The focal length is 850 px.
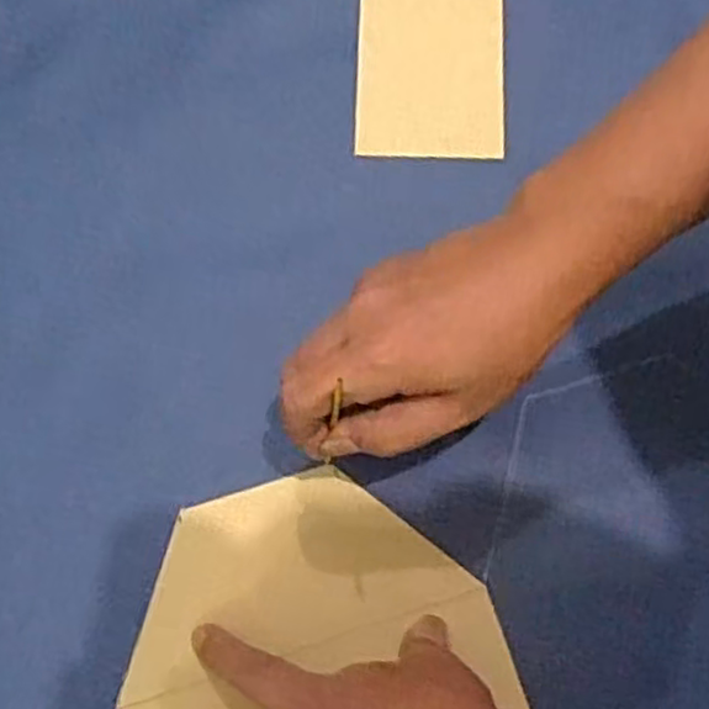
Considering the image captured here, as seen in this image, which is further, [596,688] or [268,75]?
[268,75]

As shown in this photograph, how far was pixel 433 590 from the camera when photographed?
0.392m

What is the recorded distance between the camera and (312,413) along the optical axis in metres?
0.342

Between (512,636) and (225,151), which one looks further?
(225,151)

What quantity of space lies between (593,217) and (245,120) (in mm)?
226

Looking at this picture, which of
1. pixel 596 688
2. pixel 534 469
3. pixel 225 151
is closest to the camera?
pixel 596 688

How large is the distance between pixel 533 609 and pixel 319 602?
10.1cm

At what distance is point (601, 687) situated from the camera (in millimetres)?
373

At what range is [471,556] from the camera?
0.399 m

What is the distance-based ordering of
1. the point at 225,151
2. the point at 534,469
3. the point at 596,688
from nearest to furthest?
the point at 596,688
the point at 534,469
the point at 225,151

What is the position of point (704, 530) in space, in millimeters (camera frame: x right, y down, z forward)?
(171, 87, 401)

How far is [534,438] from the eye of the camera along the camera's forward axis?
0.421m

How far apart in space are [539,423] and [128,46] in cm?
31.5

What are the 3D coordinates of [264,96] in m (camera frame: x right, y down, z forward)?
(-0.049, -0.138, 0.489)

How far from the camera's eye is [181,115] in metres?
0.487

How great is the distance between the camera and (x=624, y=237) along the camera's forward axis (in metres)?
0.331

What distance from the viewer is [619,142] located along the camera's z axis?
334mm

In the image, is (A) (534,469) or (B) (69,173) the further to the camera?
(B) (69,173)

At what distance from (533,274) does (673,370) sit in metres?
0.140

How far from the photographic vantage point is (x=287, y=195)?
0.474 metres

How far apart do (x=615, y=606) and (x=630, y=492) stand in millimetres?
56

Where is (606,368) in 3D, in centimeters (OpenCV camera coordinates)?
(12.9, 0.9, 43.3)

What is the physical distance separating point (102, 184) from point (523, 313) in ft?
0.860
